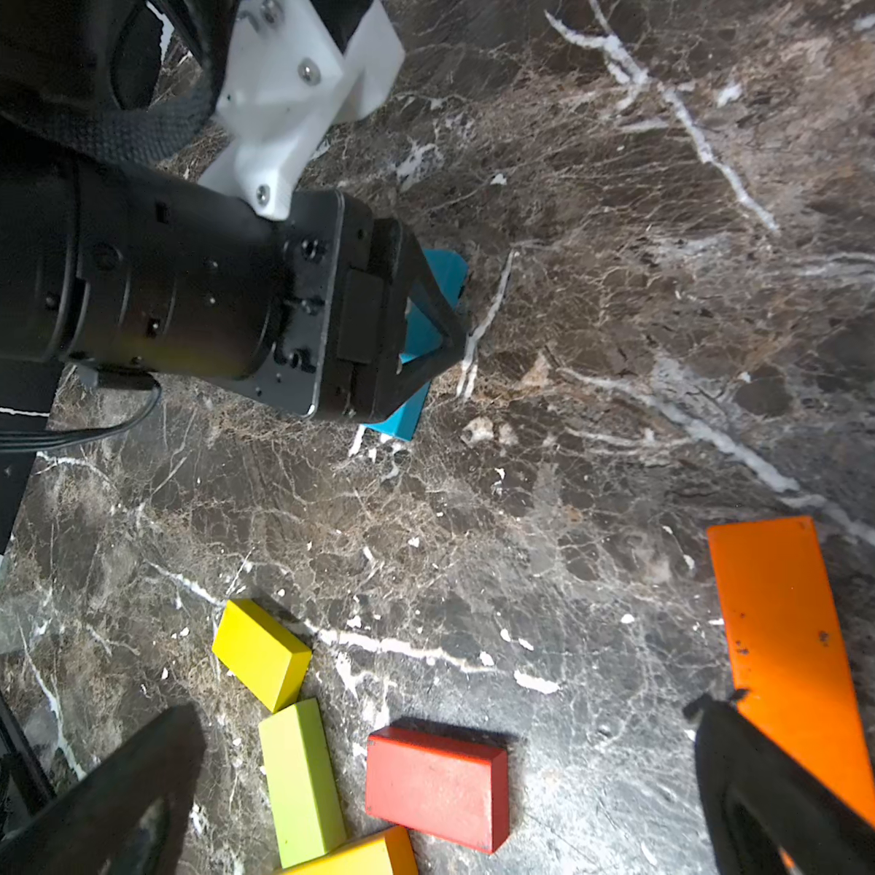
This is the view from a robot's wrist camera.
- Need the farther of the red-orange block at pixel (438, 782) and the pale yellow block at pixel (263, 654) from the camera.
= pale yellow block
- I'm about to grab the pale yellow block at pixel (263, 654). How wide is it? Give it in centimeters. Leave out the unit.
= 3.6
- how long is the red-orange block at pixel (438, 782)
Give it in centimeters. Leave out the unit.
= 6.1
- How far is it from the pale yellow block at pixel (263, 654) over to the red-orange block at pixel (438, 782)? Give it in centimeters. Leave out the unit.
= 11.5
